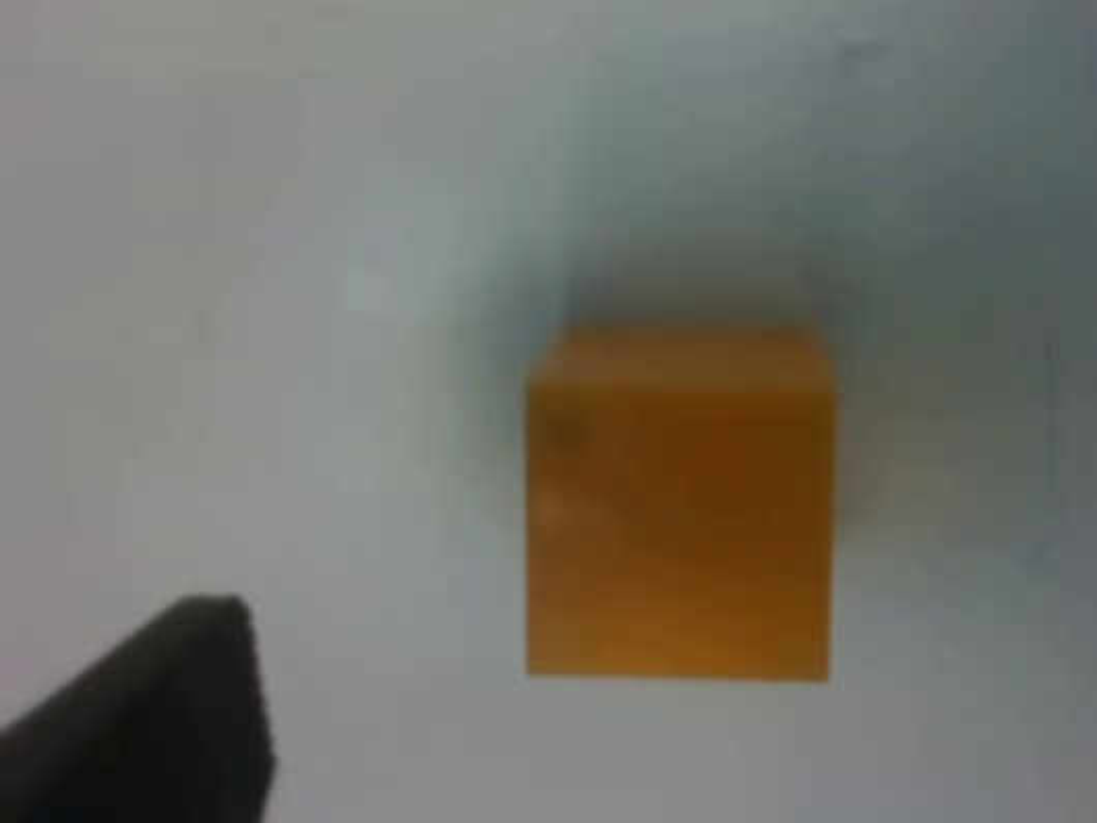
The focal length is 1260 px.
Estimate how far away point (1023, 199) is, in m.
0.192
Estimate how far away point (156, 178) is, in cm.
19.5
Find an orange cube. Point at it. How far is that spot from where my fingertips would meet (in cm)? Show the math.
Where the fingertips would meet: at (692, 642), depth: about 12.0 cm
Orange cube: at (682, 501), depth: about 15.8 cm
Ahead = object depth - fingertip depth = 15.8 - 12.0 = 3.8 cm
Right of the fingertips: about -0.1 cm
Down from the fingertips: about -0.8 cm
Distance = sqrt(ahead^2 + right^2 + down^2) = sqrt(3.8^2 + (-0.1)^2 + (-0.8)^2) = 3.9 cm
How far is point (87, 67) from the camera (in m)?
0.193
